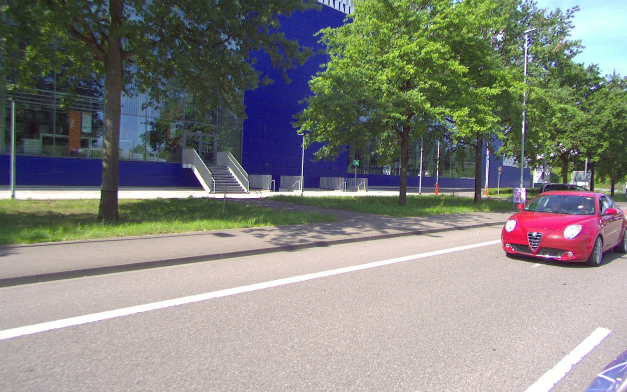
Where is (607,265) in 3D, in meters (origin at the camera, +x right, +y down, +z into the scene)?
(5.67, 1.28, 7.68)

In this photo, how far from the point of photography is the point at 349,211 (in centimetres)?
1645

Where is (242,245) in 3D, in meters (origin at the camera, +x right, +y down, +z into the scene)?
(-1.54, 1.02, 8.33)

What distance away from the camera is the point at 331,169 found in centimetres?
3768

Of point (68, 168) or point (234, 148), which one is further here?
point (234, 148)

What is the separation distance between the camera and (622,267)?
24.9 feet

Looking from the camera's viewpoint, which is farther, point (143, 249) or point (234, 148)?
point (234, 148)

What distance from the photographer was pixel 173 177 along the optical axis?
2732 cm

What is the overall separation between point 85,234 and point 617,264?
1115 centimetres

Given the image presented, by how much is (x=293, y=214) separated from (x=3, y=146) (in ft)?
59.7

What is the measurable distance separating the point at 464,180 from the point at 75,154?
62022 millimetres

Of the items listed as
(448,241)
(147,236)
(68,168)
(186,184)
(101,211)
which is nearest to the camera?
(147,236)

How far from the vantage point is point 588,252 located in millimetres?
7498

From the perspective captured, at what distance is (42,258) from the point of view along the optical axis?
641 cm

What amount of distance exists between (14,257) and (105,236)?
2.13 m

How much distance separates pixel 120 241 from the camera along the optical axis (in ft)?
26.6

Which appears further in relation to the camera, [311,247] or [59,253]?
[311,247]

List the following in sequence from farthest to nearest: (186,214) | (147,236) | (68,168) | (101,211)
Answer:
(68,168) > (186,214) > (101,211) > (147,236)

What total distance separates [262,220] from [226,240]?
3529 mm

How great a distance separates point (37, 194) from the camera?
59.8 feet

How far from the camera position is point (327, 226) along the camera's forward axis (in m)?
11.6

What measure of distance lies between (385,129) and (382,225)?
13964 mm

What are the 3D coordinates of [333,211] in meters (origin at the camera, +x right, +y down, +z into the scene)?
(0.82, 0.63, 16.36)
